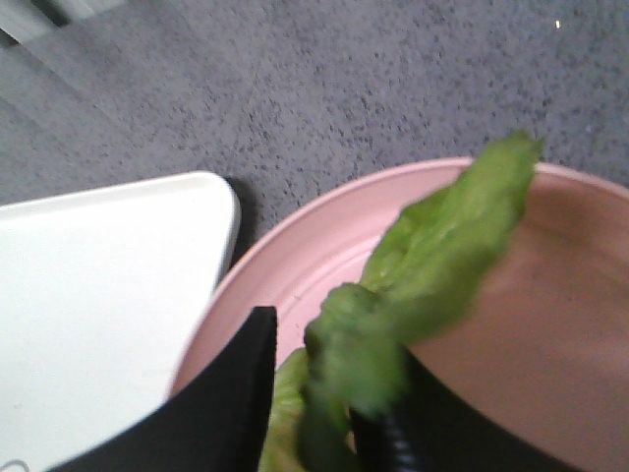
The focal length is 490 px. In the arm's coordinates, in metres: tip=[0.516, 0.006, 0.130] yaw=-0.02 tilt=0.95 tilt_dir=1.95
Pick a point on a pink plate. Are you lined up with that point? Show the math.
Pink plate: at (538, 354)
Spot straight below the gripper: (315, 342)
Offset right in the picture ≈ 0.046 m
Offset up in the picture ≈ 0.008 m, after correcting for the viewing angle (in raw pixels, the point is below the landing spot)
Picture right, in the arm's axes = (cos(yaw), sin(yaw)) = (cos(-0.02), sin(-0.02)) = (1.000, -0.020)
Picture up, in the arm's axes = (-sin(yaw), cos(yaw)) = (0.020, 1.000)
Move = offset right × picture right + offset up × picture up = 0.046 × (1.000, -0.020) + 0.008 × (0.020, 1.000) = (0.046, 0.007) m
Goal = tip + move = (0.516, 0.006) + (0.046, 0.007) = (0.562, 0.013) m
Length of the move = √(0.046² + 0.007²) = 0.047 m
Lined up (within 0.02 m)? 0.047 ≥ 0.02, so no
